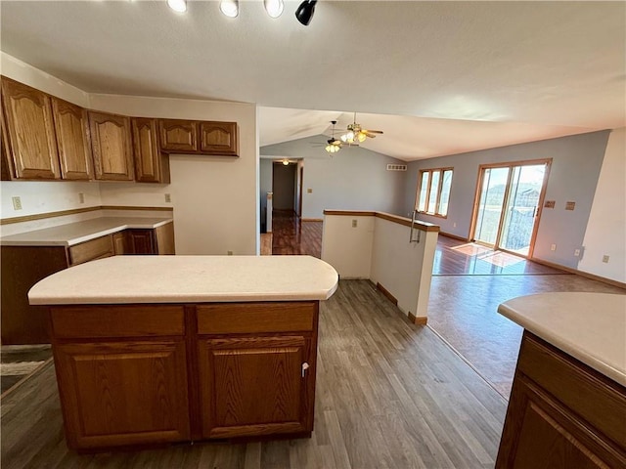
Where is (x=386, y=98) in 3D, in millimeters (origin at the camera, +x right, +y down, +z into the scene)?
(847, -1566, 3031)

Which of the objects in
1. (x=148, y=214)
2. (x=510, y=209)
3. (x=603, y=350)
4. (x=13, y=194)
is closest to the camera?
(x=603, y=350)

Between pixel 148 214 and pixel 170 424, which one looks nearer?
pixel 170 424

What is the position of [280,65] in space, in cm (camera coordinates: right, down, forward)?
(-28, -144, 226)

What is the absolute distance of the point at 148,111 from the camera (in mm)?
3139

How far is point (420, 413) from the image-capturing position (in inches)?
64.2

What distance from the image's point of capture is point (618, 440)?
666 millimetres

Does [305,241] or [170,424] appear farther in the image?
[305,241]

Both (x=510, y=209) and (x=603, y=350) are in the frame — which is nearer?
(x=603, y=350)

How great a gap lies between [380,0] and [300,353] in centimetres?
191

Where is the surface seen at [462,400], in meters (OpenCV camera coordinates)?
(0.99, 1.10, 1.75)

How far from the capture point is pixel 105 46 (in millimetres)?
2020

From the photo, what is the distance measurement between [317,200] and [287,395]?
27.7 feet

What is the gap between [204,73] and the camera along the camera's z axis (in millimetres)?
2445

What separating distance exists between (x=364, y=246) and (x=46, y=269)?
333cm

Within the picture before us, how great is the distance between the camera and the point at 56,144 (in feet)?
7.64

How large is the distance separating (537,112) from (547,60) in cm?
170

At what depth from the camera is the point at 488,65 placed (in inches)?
84.4

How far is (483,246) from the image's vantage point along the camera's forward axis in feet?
20.9

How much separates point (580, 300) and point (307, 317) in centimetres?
112

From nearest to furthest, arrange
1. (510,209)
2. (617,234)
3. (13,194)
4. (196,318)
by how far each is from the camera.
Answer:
(196,318)
(13,194)
(617,234)
(510,209)

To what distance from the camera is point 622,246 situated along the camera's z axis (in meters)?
3.96

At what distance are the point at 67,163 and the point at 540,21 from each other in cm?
379
